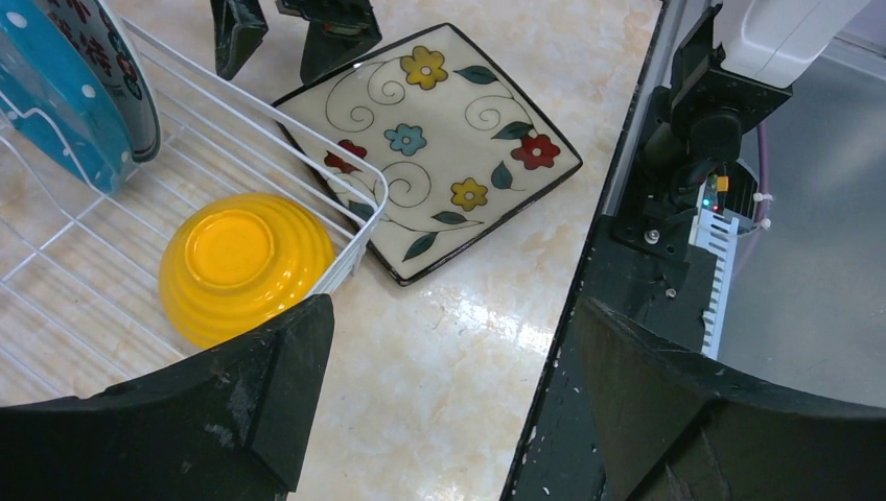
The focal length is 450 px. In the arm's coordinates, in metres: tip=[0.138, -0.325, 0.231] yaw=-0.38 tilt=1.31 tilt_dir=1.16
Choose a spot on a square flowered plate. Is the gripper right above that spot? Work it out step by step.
Square flowered plate: pixel (422, 109)
Where the gripper would land: (422, 394)
Error right in the picture ≈ -0.009 m
Error up in the picture ≈ 0.261 m
Picture right, in the arm's axes = (cos(yaw), sin(yaw)) = (cos(-0.38), sin(-0.38)) = (0.929, -0.371)
Picture up, in the arm's axes = (-sin(yaw), cos(yaw)) = (0.371, 0.929)
Move = error right × picture right + error up × picture up = -0.009 × (0.929, -0.371) + 0.261 × (0.371, 0.929) = (0.088, 0.246) m
Target = tip + move = (0.138, -0.325) + (0.088, 0.246) = (0.226, -0.079) m
Length of the move = √(0.088² + 0.246²) = 0.261 m
Lined up (within 0.02 m)? 0.261 ≥ 0.02, so no
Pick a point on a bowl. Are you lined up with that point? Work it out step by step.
Bowl: pixel (250, 253)
Where the gripper would land: (422, 394)
Error right in the picture ≈ -0.120 m
Error up in the picture ≈ 0.078 m
Picture right, in the arm's axes = (cos(yaw), sin(yaw)) = (cos(-0.38), sin(-0.38)) = (0.929, -0.371)
Picture up, in the arm's axes = (-sin(yaw), cos(yaw)) = (0.371, 0.929)
Move = error right × picture right + error up × picture up = -0.120 × (0.929, -0.371) + 0.078 × (0.371, 0.929) = (-0.083, 0.117) m
Target = tip + move = (0.138, -0.325) + (-0.083, 0.117) = (0.055, -0.208) m
Length of the move = √((-0.083)² + 0.117²) = 0.143 m
Lined up (within 0.02 m)? 0.143 ≥ 0.02, so no
